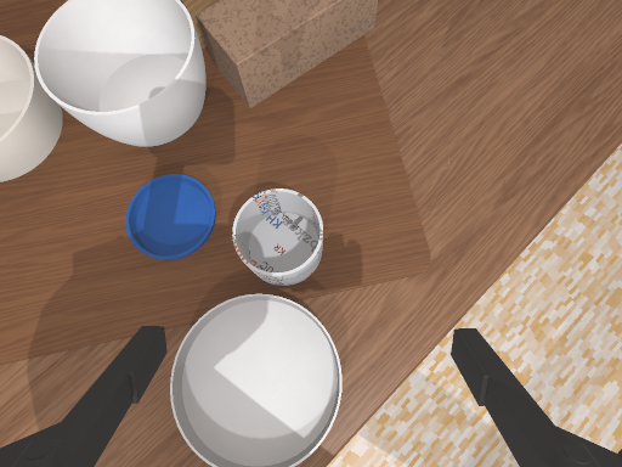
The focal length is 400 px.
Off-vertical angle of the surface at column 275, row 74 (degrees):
0
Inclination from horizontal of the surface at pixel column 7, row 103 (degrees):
0
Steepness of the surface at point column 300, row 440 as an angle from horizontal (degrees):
1
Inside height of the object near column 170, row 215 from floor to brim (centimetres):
0.8
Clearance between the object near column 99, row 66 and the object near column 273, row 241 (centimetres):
8.9
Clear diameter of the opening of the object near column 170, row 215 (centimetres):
6.2
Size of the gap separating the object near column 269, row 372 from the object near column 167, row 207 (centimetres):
4.6
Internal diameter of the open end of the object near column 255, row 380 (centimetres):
10.7
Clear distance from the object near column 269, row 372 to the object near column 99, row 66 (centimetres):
13.5
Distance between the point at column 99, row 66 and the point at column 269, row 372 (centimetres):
28.2
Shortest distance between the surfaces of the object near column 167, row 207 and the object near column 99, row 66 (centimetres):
2.8
